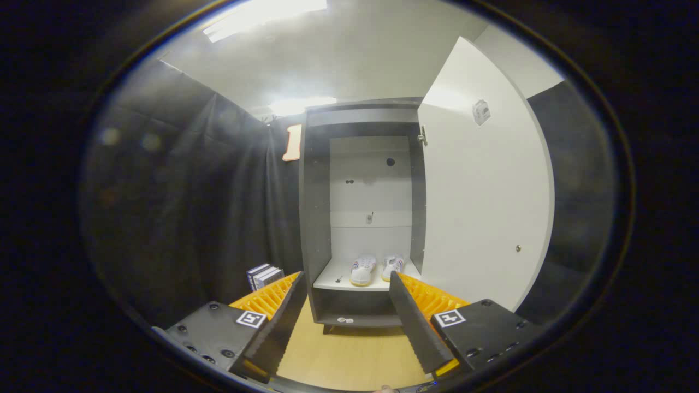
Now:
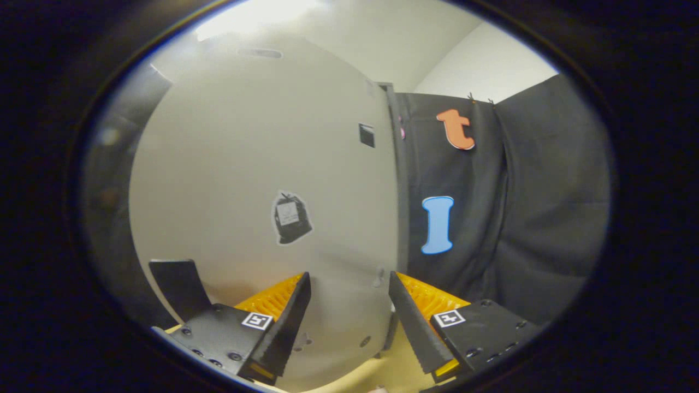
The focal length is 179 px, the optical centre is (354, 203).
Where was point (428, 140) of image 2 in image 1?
hidden
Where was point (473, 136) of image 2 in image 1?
hidden
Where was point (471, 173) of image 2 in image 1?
hidden
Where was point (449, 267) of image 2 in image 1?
hidden
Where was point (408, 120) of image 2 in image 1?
hidden
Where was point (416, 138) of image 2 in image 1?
hidden
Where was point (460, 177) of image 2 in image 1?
hidden
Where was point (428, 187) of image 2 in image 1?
hidden
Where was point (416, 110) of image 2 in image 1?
hidden
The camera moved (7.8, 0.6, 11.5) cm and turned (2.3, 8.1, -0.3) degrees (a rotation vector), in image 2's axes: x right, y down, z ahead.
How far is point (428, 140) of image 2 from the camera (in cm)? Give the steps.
In image 1: hidden, so can't triangulate
Depth ≈ 67.8 cm
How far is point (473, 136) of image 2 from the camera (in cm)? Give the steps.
In image 1: hidden, so can't triangulate
Depth ≈ 63.4 cm
